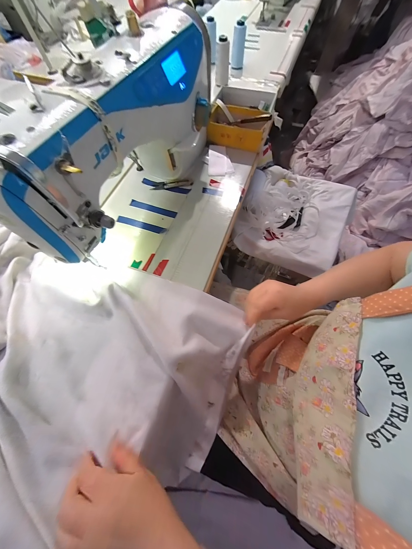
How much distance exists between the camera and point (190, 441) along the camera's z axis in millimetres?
377

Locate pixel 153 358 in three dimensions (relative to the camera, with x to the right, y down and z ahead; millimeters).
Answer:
(-82, 132, 303)

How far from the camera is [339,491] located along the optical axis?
0.548 feet

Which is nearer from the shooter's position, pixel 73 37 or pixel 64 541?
pixel 64 541

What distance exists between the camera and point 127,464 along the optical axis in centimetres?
24.3

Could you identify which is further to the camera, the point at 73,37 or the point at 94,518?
the point at 73,37

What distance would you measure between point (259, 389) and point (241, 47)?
1.078 meters

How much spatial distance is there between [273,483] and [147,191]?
2.040 ft

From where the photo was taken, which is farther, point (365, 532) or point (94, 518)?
point (94, 518)

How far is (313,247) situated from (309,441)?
547mm

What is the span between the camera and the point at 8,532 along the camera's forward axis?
0.216 metres

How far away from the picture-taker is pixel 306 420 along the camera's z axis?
24.0 cm

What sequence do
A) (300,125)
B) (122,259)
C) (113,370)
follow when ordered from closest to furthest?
1. (113,370)
2. (122,259)
3. (300,125)

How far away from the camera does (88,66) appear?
0.237m

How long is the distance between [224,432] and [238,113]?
74.5 centimetres

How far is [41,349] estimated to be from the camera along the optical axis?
31.8 cm

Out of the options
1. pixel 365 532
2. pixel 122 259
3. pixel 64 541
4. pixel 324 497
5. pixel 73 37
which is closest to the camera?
pixel 365 532

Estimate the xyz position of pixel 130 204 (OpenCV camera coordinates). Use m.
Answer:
(-0.177, -0.164, 0.450)

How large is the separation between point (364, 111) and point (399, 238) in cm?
66.8

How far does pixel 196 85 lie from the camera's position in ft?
1.726

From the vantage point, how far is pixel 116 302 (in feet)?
1.104

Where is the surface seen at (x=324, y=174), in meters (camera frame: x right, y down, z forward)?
(0.714, -0.606, 1.165)

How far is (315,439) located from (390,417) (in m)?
0.077
